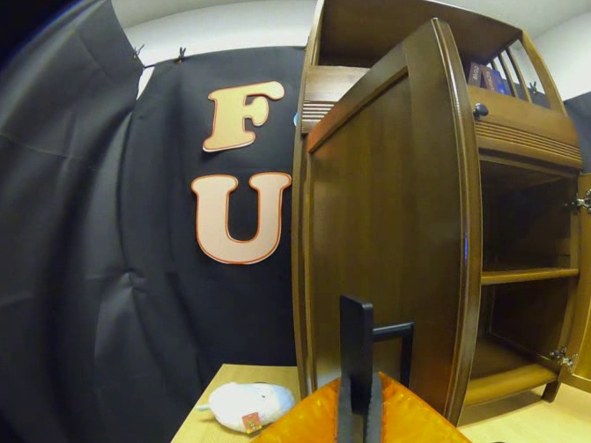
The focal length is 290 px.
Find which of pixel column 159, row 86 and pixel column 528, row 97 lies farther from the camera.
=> Pixel column 159, row 86 lies farther out.
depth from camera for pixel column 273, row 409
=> It's 46.2cm away.
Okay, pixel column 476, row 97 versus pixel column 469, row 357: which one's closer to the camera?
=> Should be pixel column 469, row 357.
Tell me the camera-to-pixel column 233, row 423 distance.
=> Looks like 40.8cm.
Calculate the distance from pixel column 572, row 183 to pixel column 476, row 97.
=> My estimate is 28.7cm.
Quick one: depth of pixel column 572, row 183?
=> Roughly 35.4cm.
